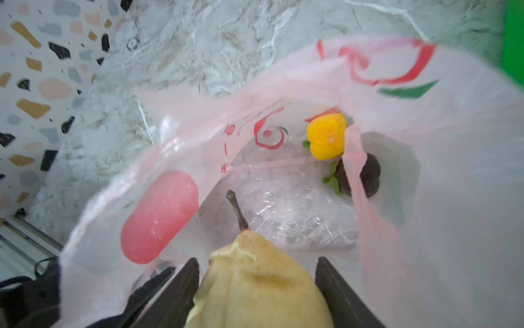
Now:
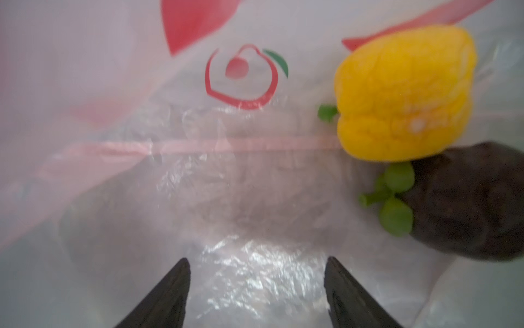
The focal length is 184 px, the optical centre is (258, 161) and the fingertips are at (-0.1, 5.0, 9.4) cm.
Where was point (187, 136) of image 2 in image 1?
[246, 162]
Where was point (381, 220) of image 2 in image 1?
[331, 188]
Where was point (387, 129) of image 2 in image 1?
[323, 143]
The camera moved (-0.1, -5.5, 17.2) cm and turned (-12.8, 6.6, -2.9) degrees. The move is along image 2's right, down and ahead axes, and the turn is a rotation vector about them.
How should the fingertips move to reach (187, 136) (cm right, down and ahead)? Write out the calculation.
In image 1: (246, 162)
Lens distortion: small
Without the rotation = (246, 162) rotated by (12.8, -6.6, 2.9) degrees = (225, 119)
Parallax in x = 225 - 187 = 38 px
Pixels from centre = 225 - 258 = -33 px
Depth = (focal length × move right - pixels from centre × move ahead) / parallax = (184 × (-0.1) - (-33) × 17.2) / 38 = (-18.4 - (-567.6)) / 38 = 549.2 / 38 = 14.5 cm
Right of the camera = (x - centre x) × depth / focal length = (187 - 258) × 14.5 / 184 = -5.6 cm
Down from the camera = (y - centre y) × depth / focal length = (136 - 161) × 14.5 / 184 = -2.0 cm
From the fingertips = (right, down, depth) - fingertips = (-5.6, -2.0, 14.5) - (-0.1, 5.0, 9.4) = (-5.5, -7.0, 5.1) cm
Would the fingertips close on that exact spot? no
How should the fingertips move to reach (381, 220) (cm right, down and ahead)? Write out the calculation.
In image 1: (331, 188)
Lens distortion: small
Without the rotation = (331, 188) rotated by (12.8, -6.6, 2.9) degrees = (306, 149)
Parallax in x = 306 - 381 = -75 px
Pixels from centre = 306 - 258 = 48 px
Depth = (focal length × move right - pixels from centre × move ahead) / parallax = (184 × (-0.1) - 48 × 17.2) / (-75) = (-18.4 - 825.6) / (-75) = -844 / (-75) = 11.3 cm
Right of the camera ≈ 7.6 cm
Down from the camera ≈ 3.4 cm
From the fingertips = (right, down, depth) - fingertips = (7.6, 3.4, 11.3) - (-0.1, 5.0, 9.4) = (7.7, -1.6, 1.9) cm
Would the fingertips close on that exact spot? no
